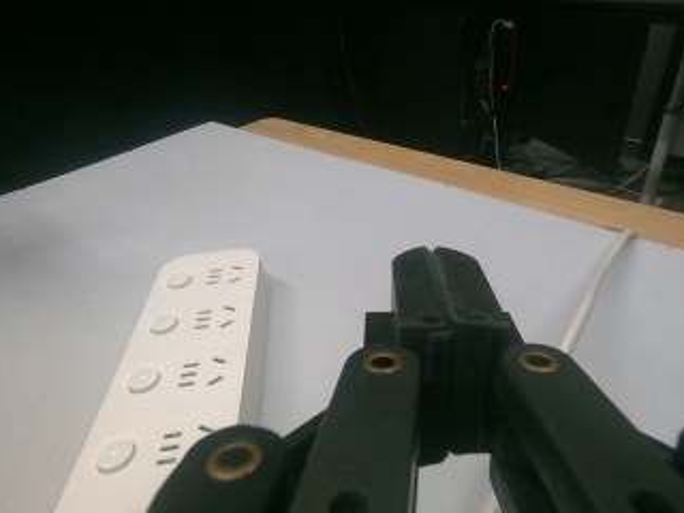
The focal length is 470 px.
Prompt: For this image, determine the depth of pixel x=82, y=428. Report lengths in m.
Response: Around 0.260 m.

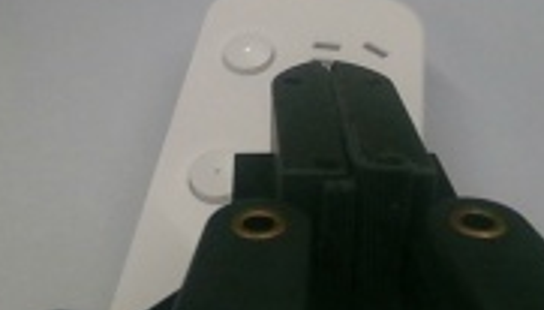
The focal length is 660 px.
Prompt: For this image, determine the depth of the power strip near x=229, y=121. Report lengths in m.
Response: Around 0.184 m.

